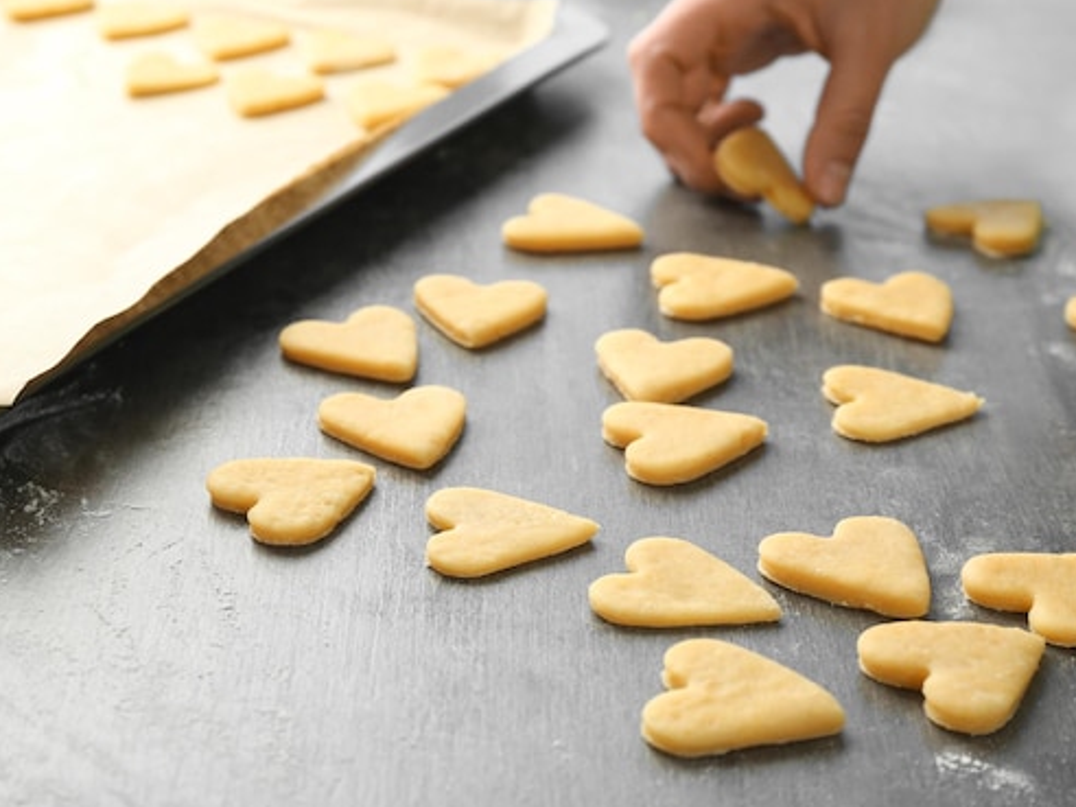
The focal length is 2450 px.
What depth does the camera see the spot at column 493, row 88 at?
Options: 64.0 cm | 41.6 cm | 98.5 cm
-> 98.5 cm
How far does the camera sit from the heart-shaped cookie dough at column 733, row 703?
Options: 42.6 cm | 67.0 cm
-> 67.0 cm
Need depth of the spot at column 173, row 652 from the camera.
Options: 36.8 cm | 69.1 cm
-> 69.1 cm
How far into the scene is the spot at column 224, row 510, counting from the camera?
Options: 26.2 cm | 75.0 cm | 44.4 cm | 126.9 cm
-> 75.0 cm
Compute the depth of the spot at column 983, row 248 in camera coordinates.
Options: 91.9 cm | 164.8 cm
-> 91.9 cm
